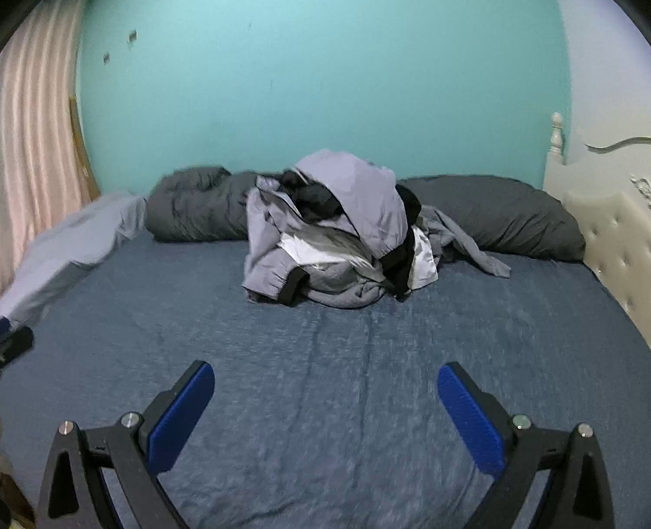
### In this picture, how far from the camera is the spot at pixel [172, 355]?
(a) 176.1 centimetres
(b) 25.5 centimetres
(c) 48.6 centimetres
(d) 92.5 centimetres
c

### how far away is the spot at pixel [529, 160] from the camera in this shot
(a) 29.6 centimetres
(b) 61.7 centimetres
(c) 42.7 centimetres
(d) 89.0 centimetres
d

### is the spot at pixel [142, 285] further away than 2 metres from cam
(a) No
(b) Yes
a

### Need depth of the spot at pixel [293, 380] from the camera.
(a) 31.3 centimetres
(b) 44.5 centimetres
b

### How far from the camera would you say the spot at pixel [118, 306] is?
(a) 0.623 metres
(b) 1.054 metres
a

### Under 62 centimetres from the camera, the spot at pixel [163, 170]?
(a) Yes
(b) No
b

